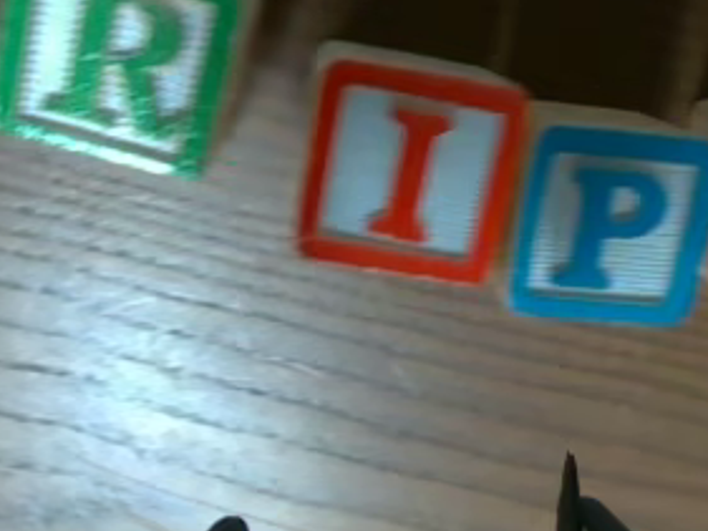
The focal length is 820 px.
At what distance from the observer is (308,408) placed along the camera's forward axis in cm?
16.2

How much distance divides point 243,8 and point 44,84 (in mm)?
28

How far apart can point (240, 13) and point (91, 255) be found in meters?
0.060

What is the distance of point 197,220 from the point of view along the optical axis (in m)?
0.149

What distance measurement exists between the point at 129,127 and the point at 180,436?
7.2 cm

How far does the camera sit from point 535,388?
16.3cm

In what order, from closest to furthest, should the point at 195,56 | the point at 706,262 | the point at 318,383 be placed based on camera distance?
the point at 195,56 < the point at 706,262 < the point at 318,383

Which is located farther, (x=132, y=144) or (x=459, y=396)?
(x=459, y=396)

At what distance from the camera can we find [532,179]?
119mm

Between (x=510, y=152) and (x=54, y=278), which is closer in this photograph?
(x=510, y=152)

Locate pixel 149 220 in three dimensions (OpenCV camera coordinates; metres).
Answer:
(-0.036, -0.008, 0.149)

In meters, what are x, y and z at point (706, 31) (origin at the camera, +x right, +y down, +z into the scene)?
(0.062, -0.041, 0.142)

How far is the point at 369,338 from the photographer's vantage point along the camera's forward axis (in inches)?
6.20

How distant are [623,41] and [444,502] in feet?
0.320

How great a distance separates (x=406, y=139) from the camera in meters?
0.116

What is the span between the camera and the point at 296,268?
152mm

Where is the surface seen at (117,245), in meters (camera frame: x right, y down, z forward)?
(-0.043, -0.004, 0.150)

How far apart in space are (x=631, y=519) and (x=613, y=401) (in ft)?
0.098

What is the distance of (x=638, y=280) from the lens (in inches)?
4.89

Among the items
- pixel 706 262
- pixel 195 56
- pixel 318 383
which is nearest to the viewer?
pixel 195 56

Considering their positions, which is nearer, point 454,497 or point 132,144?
point 132,144

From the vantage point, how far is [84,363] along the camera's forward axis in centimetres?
15.7

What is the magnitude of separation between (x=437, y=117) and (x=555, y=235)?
2.5 cm
